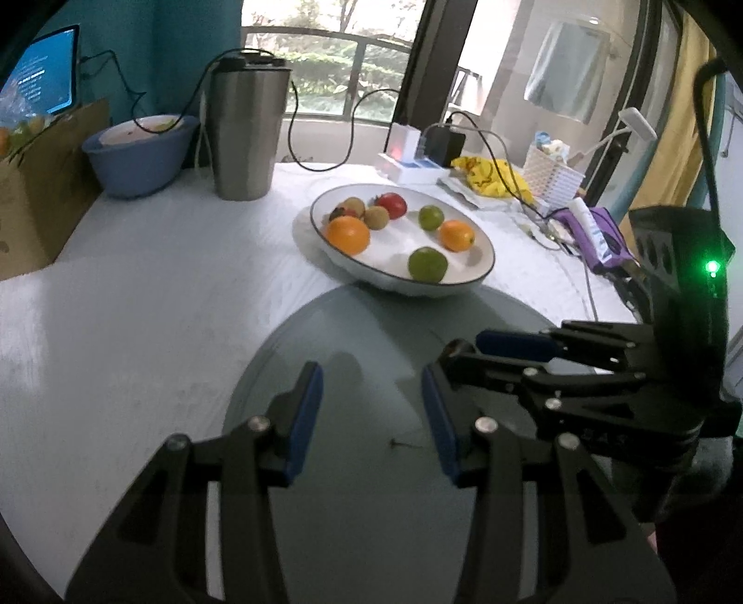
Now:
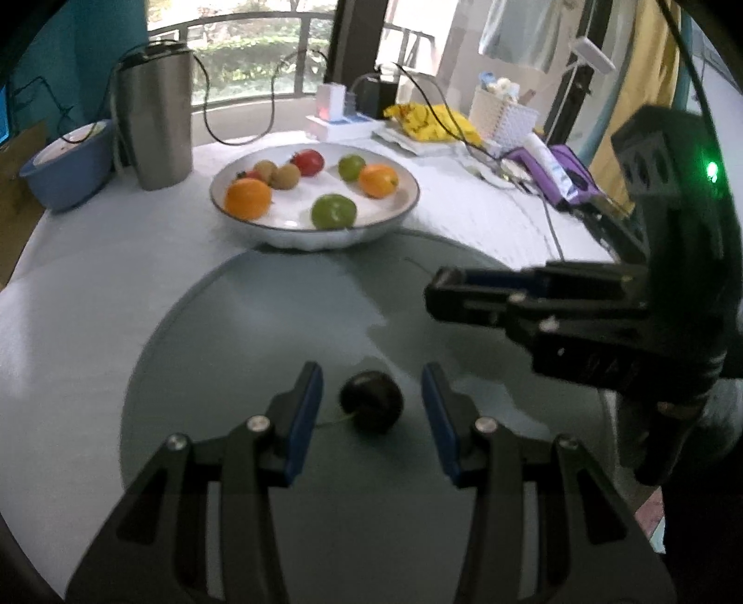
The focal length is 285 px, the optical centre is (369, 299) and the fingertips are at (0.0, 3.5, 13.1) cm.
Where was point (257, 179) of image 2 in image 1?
[356, 218]
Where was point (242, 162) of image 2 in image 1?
[333, 194]
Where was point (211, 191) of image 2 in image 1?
[312, 220]
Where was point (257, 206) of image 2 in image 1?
[358, 244]
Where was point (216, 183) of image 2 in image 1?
[313, 212]
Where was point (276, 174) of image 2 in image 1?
[367, 213]
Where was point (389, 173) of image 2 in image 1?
[468, 231]
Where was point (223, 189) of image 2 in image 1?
[320, 219]
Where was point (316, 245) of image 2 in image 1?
[415, 293]
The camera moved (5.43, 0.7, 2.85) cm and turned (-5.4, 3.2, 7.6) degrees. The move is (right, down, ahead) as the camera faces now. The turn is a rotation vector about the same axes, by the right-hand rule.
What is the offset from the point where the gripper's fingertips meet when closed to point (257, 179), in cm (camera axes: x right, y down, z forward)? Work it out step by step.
Same point in image 1: (356, 218)
Lens distortion: too large to triangulate
Estimated depth ~ 20.9 cm
Right of the camera ~ -9.4 cm
Down from the camera ~ -10.0 cm
From the fingertips = (right, down, depth) - fingertips = (-9.4, -10.0, 20.9) - (0.0, 3.5, 13.1) = (-9.4, -13.5, 7.8) cm
If I closed now, would that point be between the fingertips? no
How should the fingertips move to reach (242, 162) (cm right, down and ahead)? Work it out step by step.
Same point in image 1: (333, 194)
Lens distortion: too large to triangulate
Estimated depth ~ 23.3 cm
Right of the camera ~ -12.3 cm
Down from the camera ~ -13.3 cm
From the fingertips = (right, down, depth) - fingertips = (-12.3, -13.3, 23.3) - (0.0, 3.5, 13.1) = (-12.3, -16.8, 10.2) cm
If I closed now, would that point be between the fingertips? no
